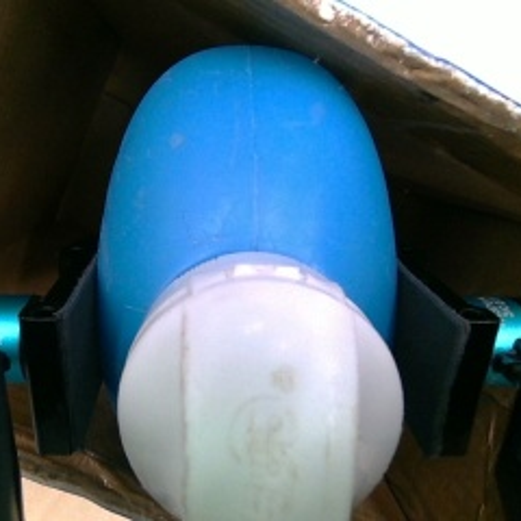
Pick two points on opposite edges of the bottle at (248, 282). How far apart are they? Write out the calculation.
Real size ≈ 5.4 cm
Endpoints: (101, 288), (393, 278)
Size in pixels = √((393 − 101)² + (288 − 278)²) = 292 px
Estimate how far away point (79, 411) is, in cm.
8.3
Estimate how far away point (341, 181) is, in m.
0.08
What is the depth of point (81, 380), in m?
0.08
